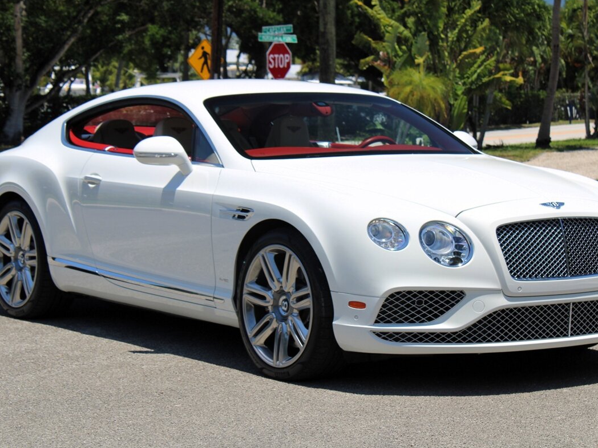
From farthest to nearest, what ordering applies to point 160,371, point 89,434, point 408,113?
point 408,113, point 160,371, point 89,434

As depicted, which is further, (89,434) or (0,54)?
(0,54)

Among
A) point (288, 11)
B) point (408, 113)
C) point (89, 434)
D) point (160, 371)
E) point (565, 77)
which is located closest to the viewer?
point (89, 434)

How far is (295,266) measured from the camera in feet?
17.7

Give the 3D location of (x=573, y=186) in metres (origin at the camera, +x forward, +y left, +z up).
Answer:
(5.82, -1.48, 0.20)

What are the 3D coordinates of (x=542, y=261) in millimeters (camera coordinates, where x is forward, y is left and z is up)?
(5186, -1172, -180)

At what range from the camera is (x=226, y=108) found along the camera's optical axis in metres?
6.40

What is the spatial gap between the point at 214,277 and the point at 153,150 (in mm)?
784

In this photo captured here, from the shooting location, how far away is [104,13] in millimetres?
34582

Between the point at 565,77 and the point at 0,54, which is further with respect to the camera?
the point at 565,77

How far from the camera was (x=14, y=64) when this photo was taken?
32783 mm

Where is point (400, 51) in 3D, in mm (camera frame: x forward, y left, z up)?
(26688, -2513, 4259)

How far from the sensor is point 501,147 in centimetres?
2844

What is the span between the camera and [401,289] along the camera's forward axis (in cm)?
505

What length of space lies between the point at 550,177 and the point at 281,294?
1654mm

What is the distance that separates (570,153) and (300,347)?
20790 millimetres

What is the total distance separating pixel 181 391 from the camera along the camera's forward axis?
5.38 meters

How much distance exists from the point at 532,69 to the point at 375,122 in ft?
198

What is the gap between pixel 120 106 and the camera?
715 centimetres

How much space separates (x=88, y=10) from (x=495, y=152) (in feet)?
44.5

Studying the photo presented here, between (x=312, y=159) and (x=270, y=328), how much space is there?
1016 millimetres

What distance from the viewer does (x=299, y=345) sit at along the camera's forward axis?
5.41 metres

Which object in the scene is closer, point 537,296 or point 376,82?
point 537,296
